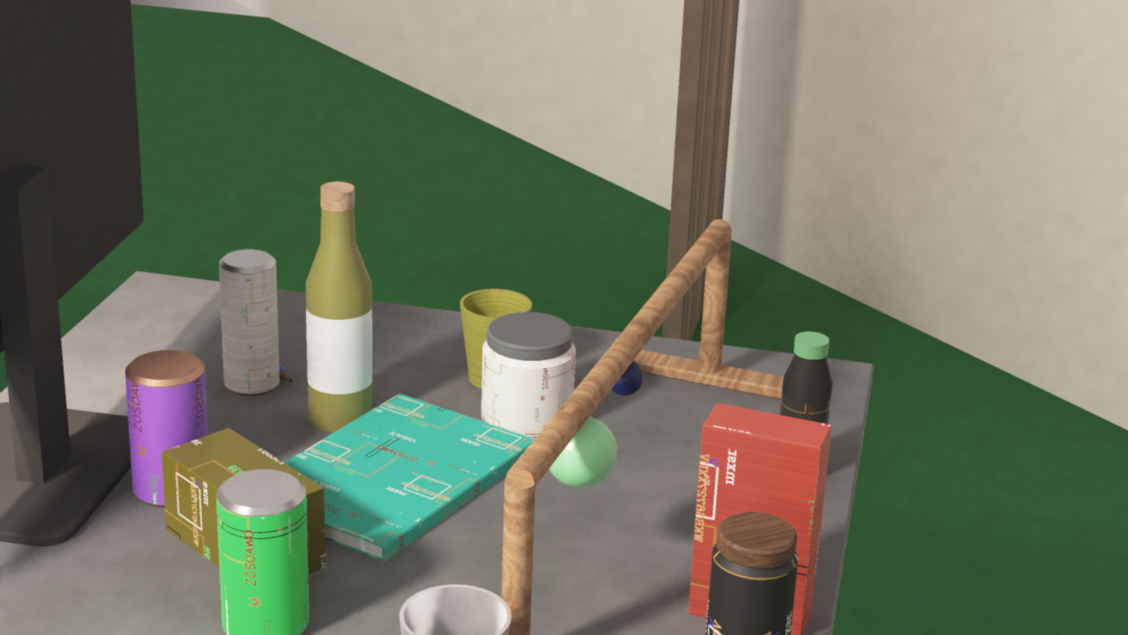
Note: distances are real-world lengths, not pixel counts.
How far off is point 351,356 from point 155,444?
214 mm

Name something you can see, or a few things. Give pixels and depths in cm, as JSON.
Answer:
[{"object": "can", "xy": [249, 321], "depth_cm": 175.6}]

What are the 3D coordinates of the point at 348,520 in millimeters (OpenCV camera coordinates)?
(-181, 170, 1563)

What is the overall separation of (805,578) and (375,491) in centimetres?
39.4

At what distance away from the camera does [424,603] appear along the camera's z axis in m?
1.311

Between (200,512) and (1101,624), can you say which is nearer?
(200,512)

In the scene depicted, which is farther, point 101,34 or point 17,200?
point 101,34

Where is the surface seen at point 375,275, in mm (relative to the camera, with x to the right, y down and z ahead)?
(-427, -94, 4215)

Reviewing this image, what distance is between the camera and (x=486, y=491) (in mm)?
1643

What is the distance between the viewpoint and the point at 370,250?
435.2cm

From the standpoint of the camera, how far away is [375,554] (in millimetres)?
1538

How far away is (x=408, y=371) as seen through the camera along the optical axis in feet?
6.081

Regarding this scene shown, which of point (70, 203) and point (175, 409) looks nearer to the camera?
point (175, 409)

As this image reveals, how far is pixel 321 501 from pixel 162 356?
209 mm

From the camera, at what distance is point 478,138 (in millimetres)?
5104

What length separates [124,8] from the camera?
1.731 meters

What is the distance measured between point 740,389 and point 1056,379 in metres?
2.107

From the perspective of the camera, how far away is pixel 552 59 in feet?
16.122
